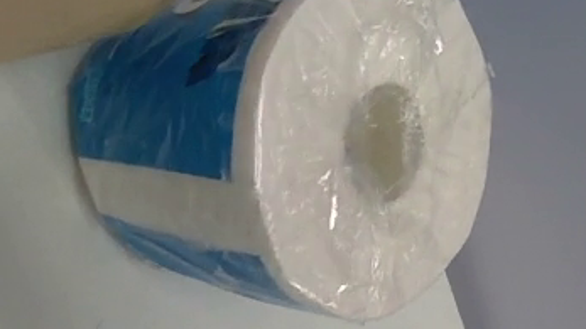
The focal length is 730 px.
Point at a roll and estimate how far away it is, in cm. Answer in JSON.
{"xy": [281, 113], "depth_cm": 19.1}
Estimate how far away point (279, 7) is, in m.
0.193
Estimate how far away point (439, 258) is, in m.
0.242
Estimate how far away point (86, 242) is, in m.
0.275
